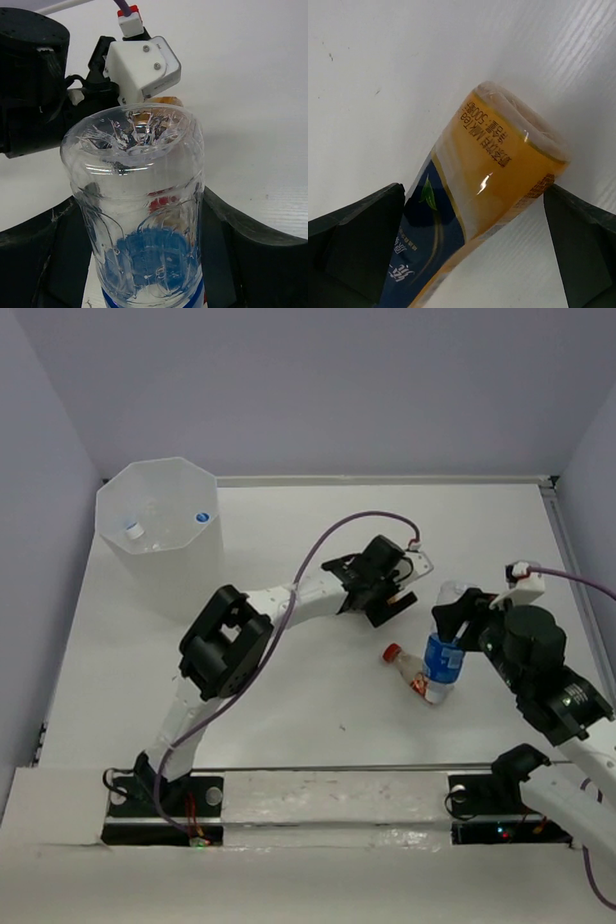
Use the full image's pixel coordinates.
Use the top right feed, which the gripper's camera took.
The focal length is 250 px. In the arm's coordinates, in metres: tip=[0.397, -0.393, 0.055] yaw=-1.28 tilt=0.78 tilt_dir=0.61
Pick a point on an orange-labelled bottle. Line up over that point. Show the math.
Orange-labelled bottle: pixel (495, 167)
Going straight down, the gripper lands at: (474, 184)
Gap right in the picture ~ 0.022 m
Gap up in the picture ~ 0.018 m
Picture right, in the arm's axes = (cos(yaw), sin(yaw)) = (cos(-1.28), sin(-1.28)) = (0.287, -0.958)
Picture up, in the arm's axes = (-sin(yaw), cos(yaw)) = (0.958, 0.287)
Move = gap right * picture right + gap up * picture up = 0.022 * (0.287, -0.958) + 0.018 * (0.958, 0.287) = (0.024, -0.016) m
New position = tip + move = (0.397, -0.393) + (0.024, -0.016) = (0.421, -0.409) m
Distance to move = sqrt(0.024**2 + (-0.016)**2) = 0.029 m
Already lined up (within 0.02 m)? 0.029 >= 0.02, so no
